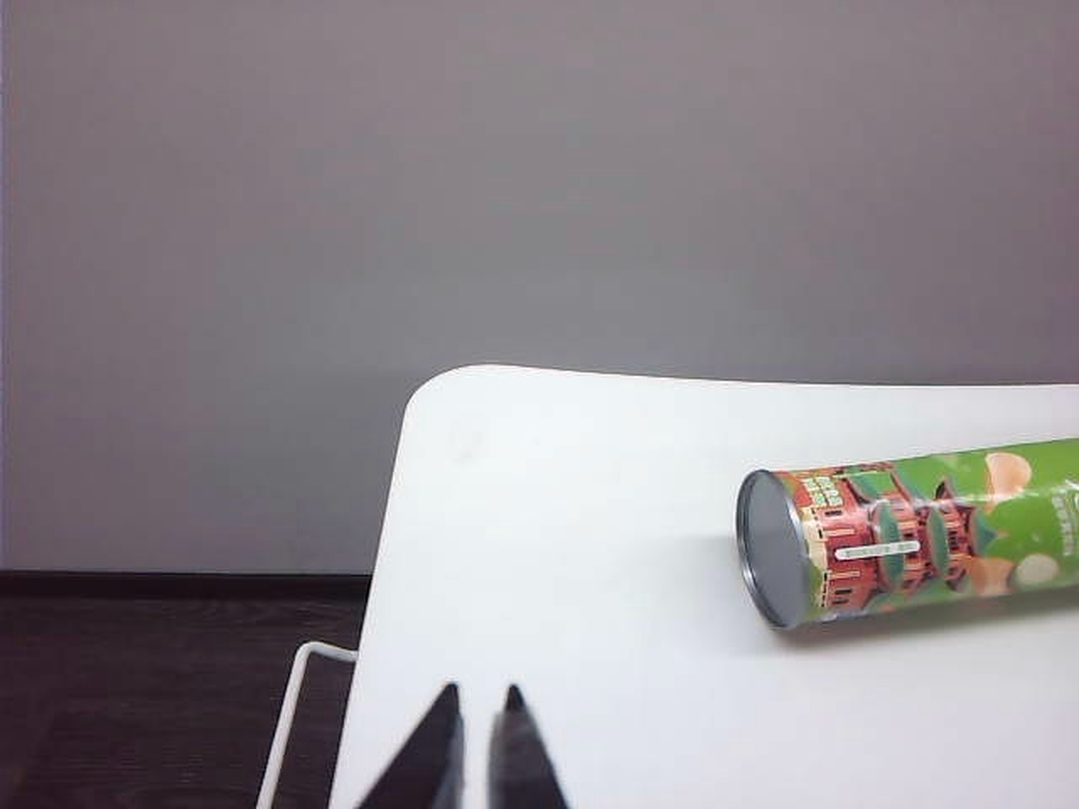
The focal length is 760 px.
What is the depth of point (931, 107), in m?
0.72
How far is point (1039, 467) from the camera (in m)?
0.32
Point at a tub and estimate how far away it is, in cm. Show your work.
Pixel: (919, 536)
Edges: (904, 459), (919, 606)
Apparent size = sqrt((919 - 904)^2 + (606 - 459)^2) = 148 px
Actual size: about 6.1 cm
Depth = focal length * actual size / apparent size = 760 * 6.1 / 148 = 31.3 cm
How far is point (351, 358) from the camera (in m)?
0.91
